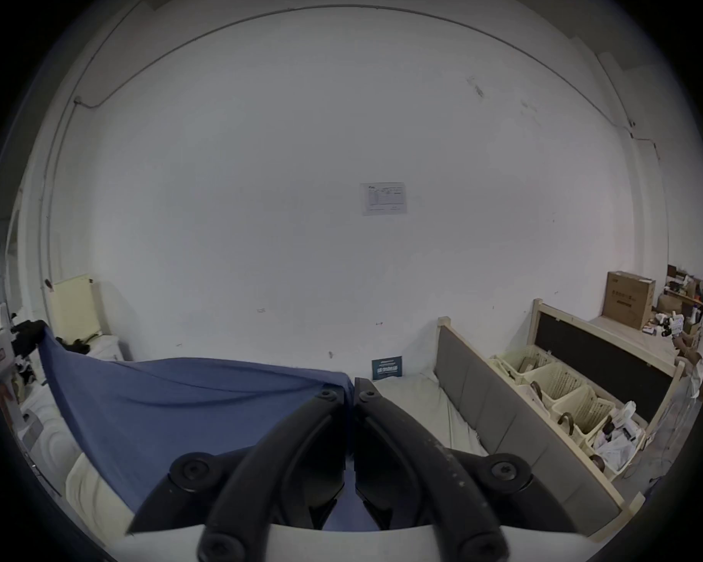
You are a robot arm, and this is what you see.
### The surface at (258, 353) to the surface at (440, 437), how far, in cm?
98.5 cm.

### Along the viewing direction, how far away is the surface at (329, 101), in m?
0.878 m.

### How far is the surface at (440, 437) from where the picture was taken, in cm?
64.8 cm.

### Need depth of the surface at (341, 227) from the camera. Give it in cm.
101.6 cm.

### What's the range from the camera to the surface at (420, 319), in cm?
112.7 cm.

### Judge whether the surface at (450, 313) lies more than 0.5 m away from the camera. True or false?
True.

